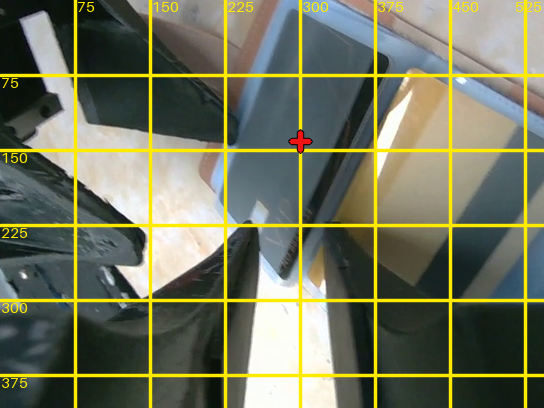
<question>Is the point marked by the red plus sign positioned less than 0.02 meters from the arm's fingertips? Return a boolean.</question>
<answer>False</answer>
